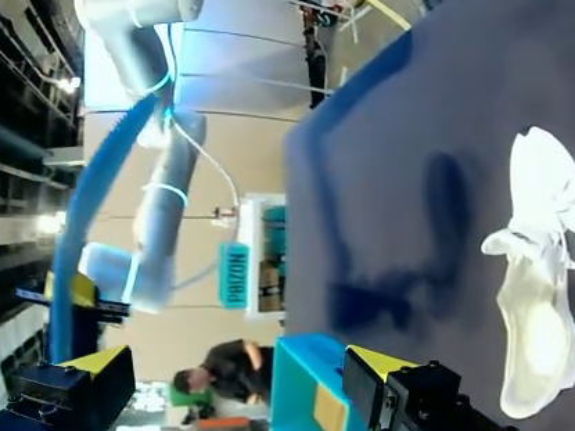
The z-distance from the camera to the spot at pixel [103, 405] is 61 millimetres.
From the spot at pixel [265, 81] to the spot at pixel [347, 237] it is 1799 millimetres.
The scene depth at the spot at pixel [431, 294] is 426 millimetres.
The spot at pixel [147, 366] lies at a distance from the spot at pixel [103, 405] of about 2746 millimetres.
The estimated depth of the spot at pixel [89, 344] from the camera is 228 millimetres.
The spot at pixel [431, 294] lies at a distance from the spot at pixel [363, 358] of about 404 millimetres.
Of the spot at pixel [147, 366] and the spot at pixel [347, 237], the more distant from the viewpoint is the spot at pixel [147, 366].
